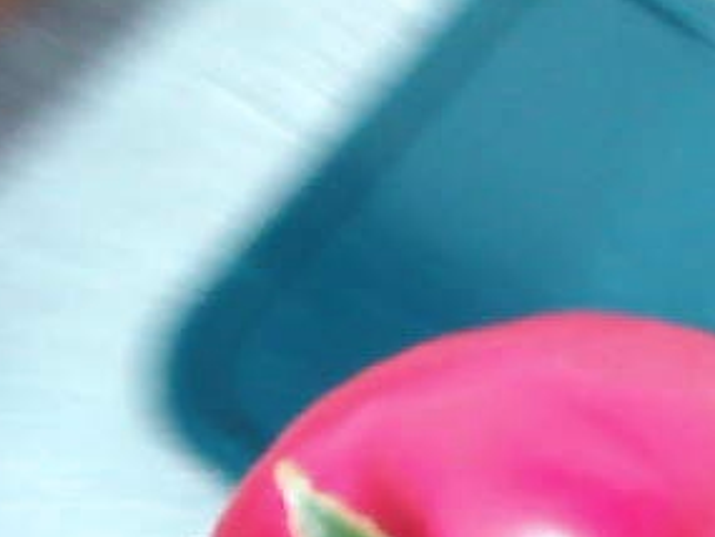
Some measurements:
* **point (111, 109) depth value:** 0.287 m
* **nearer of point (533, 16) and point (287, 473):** point (287, 473)
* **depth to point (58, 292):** 0.273 m
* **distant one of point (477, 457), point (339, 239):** point (339, 239)
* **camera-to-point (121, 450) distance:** 0.257 m
